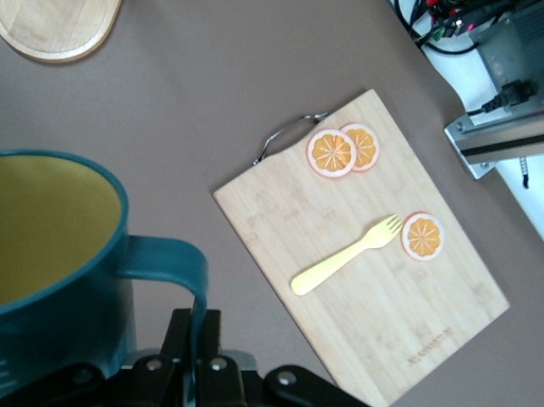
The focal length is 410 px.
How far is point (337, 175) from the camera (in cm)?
48.6
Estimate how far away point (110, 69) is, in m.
0.474
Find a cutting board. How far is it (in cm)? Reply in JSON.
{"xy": [391, 314], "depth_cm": 49.4}
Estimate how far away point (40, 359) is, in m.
0.105
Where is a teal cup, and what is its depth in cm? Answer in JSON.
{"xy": [10, 255], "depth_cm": 15.9}
